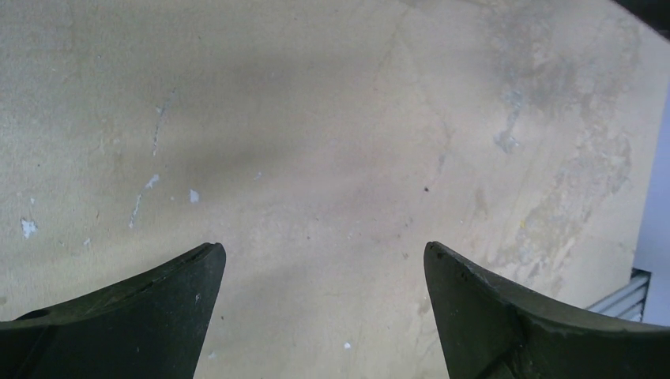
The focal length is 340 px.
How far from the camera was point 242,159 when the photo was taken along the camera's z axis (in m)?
0.196

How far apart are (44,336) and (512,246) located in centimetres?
37.5

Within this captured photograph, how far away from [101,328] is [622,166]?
0.570 metres

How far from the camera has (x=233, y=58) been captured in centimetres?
18.3

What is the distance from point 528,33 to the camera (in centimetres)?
30.0

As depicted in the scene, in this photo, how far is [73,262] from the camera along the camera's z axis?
0.540ft

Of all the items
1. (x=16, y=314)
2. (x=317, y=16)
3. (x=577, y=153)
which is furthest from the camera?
(x=577, y=153)

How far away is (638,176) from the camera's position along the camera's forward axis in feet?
1.569

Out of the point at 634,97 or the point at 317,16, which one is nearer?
the point at 317,16

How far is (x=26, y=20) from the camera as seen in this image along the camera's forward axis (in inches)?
5.54

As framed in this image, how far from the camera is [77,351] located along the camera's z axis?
65 mm

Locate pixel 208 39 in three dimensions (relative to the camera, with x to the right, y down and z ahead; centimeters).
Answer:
(-6.8, -8.0, 17.5)

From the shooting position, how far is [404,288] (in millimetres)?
284

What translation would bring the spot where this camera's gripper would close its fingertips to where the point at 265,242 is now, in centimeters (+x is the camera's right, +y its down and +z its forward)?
(-3.9, 0.7, 6.5)

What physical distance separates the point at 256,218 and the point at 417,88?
0.486ft

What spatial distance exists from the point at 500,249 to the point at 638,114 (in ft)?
0.976

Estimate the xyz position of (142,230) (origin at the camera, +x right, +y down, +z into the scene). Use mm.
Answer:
(-103, 20, 177)

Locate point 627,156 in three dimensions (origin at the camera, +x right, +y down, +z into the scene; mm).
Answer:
(385, -49, 449)

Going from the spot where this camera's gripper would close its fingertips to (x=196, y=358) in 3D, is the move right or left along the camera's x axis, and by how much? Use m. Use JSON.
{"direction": "left", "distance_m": 0.044}

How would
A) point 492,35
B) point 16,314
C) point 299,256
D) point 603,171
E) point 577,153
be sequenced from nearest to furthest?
point 16,314 → point 299,256 → point 492,35 → point 577,153 → point 603,171

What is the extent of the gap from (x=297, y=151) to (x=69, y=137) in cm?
11.4

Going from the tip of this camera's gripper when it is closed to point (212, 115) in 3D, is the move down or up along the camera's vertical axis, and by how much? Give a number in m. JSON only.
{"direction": "up", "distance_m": 0.066}

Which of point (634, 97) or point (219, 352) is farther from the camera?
point (634, 97)

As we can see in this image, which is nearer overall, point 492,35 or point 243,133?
point 243,133

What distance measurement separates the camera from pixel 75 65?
5.94 inches

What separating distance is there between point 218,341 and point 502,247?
277 millimetres

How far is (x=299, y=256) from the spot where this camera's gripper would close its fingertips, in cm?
8.3
